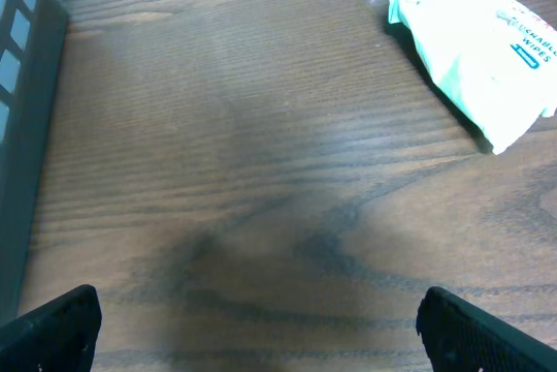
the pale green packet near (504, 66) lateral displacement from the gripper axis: right 13.7 cm
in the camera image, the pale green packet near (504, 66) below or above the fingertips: above
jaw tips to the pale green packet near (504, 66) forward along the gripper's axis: 12.2 cm
